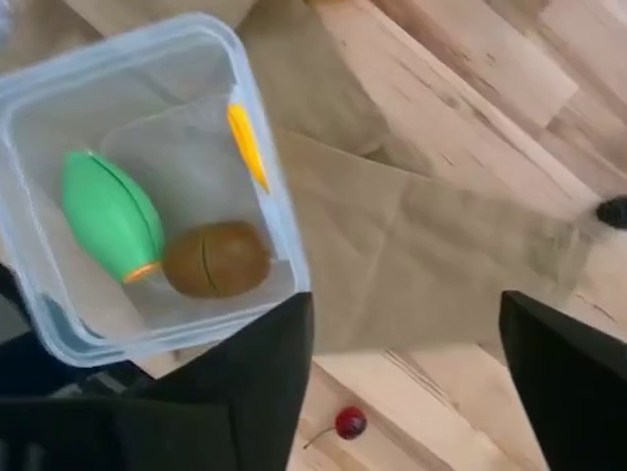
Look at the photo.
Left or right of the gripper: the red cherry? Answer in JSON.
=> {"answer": "left"}
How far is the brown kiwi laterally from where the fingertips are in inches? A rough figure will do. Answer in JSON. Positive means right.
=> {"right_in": -4}
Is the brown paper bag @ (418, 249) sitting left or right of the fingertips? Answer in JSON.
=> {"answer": "right"}
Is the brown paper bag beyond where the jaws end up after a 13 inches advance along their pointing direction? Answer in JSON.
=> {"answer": false}
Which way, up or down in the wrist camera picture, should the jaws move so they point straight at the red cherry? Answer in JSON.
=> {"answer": "down"}
